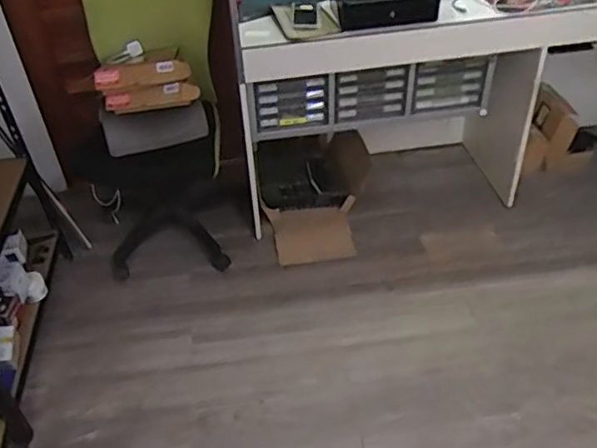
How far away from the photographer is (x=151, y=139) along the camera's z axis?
5.649 ft

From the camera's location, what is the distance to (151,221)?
2.009m

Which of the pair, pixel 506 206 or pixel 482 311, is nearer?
pixel 482 311

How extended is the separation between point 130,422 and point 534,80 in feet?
5.322

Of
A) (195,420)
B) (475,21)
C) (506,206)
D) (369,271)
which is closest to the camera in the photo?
(195,420)

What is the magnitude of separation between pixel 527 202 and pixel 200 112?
1303 mm

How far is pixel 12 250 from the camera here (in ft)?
5.079

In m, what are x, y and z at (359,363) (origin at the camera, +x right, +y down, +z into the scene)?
(0.178, 0.410, 1.709)

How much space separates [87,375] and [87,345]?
0.095m

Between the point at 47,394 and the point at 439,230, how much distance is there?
4.669ft

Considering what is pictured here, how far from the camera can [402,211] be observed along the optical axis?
2180 mm

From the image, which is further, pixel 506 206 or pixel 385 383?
pixel 506 206

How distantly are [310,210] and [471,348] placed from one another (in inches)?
30.49

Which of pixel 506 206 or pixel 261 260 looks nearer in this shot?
pixel 261 260

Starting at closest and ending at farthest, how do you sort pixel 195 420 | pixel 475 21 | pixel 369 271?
pixel 195 420, pixel 475 21, pixel 369 271

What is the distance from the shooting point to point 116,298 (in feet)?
5.947

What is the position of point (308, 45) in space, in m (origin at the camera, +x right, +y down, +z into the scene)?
(0.028, -0.516, 1.673)

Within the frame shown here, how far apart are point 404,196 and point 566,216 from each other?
593 mm

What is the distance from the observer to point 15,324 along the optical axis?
145.0cm

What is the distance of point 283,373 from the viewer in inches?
66.69

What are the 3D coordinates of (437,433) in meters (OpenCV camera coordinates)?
(0.367, 0.553, 1.547)

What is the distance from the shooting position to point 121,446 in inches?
58.61

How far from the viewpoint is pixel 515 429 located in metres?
1.566
